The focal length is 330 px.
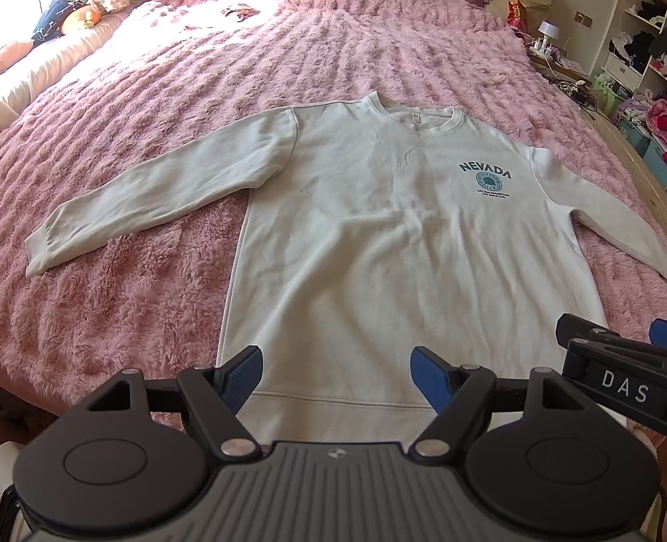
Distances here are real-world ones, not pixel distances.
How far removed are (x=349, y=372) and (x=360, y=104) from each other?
0.509 metres

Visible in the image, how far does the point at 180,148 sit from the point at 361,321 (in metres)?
0.407

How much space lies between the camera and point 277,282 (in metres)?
0.352

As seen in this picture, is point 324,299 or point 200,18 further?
point 200,18

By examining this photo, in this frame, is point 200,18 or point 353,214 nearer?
point 353,214

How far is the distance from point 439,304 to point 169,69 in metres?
0.905

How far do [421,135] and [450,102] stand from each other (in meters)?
0.187

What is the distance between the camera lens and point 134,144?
19.47 inches

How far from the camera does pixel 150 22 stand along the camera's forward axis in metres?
1.001

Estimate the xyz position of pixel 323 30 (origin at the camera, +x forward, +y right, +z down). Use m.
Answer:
(0.968, -0.038, -0.872)

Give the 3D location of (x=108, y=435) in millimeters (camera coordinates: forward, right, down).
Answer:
(54, -50, 36)

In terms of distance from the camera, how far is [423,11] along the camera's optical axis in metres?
1.236

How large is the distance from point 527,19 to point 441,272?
208.5 centimetres

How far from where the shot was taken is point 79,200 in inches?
15.83

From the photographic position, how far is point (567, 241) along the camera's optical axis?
414 mm

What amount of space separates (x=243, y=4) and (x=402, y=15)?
0.767 meters

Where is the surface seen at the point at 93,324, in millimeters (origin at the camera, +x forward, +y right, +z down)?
(305, -278, 61)

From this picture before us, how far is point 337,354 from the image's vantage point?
312mm

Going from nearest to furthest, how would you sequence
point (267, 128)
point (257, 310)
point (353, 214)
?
point (257, 310) → point (353, 214) → point (267, 128)

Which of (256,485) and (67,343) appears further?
(67,343)

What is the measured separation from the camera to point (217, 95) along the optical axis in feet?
1.976

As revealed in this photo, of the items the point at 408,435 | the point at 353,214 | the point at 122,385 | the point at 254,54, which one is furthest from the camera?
the point at 254,54

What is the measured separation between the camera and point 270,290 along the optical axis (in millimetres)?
346
